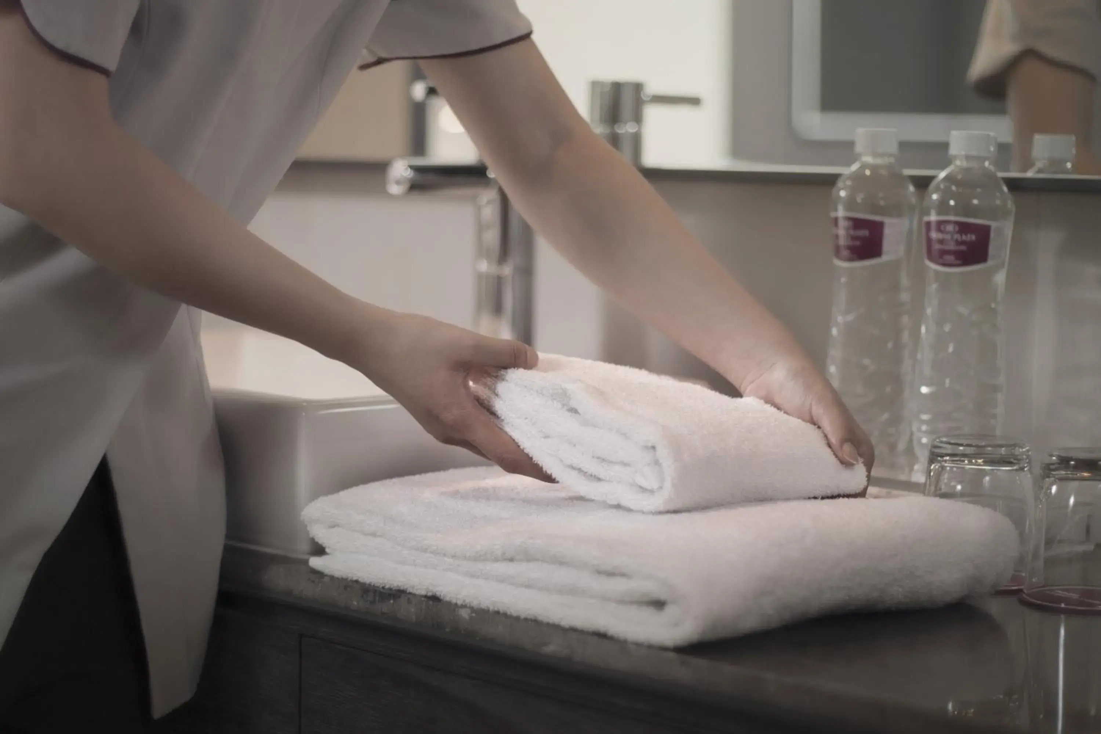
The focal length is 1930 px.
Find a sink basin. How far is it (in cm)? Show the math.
Position in the image: (304, 433)
Edges: (214, 400), (484, 462)
Size in pixels = sqrt((484 - 214)^2 + (462 - 400)^2) = 277 px
Physical size: about 17.4 cm
Depth = focal length * physical size / size in pixels = 1930 * 17.4 / 277 = 121.2 cm
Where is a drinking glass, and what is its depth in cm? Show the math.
Position in the image: (987, 483)
Edges: (952, 436), (1024, 580)
Size in pixels = sqrt((1024 - 952)^2 + (580 - 436)^2) = 161 px
Physical size: about 9.5 cm
Depth = focal length * physical size / size in pixels = 1930 * 9.5 / 161 = 113.9 cm
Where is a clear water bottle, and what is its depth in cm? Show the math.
Position in the image: (875, 297)
Edges: (869, 129), (879, 472)
Size in pixels = sqrt((879 - 869)^2 + (472 - 129)^2) = 343 px
Physical size: about 24.2 cm
Depth = focal length * physical size / size in pixels = 1930 * 24.2 / 343 = 136.2 cm
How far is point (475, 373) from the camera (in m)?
1.102
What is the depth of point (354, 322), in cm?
105.9
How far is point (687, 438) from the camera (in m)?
1.037
